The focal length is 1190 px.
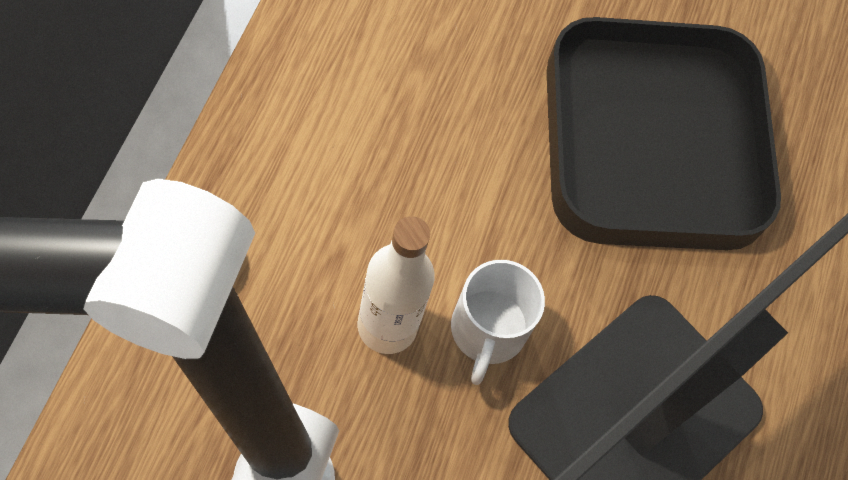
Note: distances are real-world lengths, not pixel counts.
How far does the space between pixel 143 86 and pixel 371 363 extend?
1.094 metres

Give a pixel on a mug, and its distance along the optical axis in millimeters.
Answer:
[498, 310], 1190 millimeters

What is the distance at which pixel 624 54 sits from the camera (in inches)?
52.30

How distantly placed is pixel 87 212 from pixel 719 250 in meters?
1.187

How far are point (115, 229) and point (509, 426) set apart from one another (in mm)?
585

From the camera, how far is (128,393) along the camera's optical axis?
1119 millimetres

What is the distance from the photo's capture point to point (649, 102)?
1.307 meters

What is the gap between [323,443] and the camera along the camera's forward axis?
0.983 meters

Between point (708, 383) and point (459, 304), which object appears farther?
point (459, 304)

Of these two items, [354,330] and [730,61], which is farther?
[730,61]

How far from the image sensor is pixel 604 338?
3.887ft

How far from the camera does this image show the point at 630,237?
122.0 cm

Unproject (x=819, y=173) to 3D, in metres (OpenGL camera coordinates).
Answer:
(0.434, 0.073, -1.300)

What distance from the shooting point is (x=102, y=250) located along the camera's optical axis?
0.638 metres

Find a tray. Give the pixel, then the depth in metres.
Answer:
[660, 135], 1.292 metres

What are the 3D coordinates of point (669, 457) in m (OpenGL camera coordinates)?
(0.237, -0.210, -1.144)

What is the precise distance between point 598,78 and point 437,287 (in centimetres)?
31.1

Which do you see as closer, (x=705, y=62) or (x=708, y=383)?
(x=708, y=383)

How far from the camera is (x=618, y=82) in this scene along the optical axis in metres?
1.313
